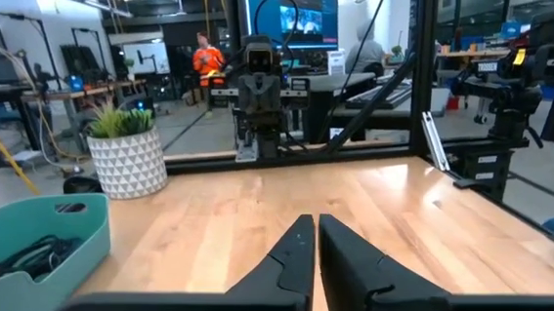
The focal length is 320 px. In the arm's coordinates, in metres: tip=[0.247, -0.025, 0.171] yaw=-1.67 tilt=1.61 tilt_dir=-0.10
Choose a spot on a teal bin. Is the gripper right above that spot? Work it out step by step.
Teal bin: at (16, 301)
Spot straight below the gripper: below the image
Gap right in the image ≈ -0.265 m
Gap up in the image ≈ 0.135 m
Image right, in the arm's axes = (cos(yaw), sin(yaw)) = (cos(-1.67), sin(-1.67)) = (-0.099, -0.995)
Image up, in the arm's axes = (-sin(yaw), cos(yaw)) = (0.995, -0.099)
Move = gap right · image right + gap up · image up = -0.265 · (-0.099, -0.995) + 0.135 · (0.995, -0.099) = (0.161, 0.250) m
New position = tip + move = (0.247, -0.025) + (0.161, 0.250) = (0.408, 0.225) m
Length of the move = √(0.161² + 0.250²) = 0.297 m
Lined up (within 0.02 m)? 0.297 ≥ 0.02, so no
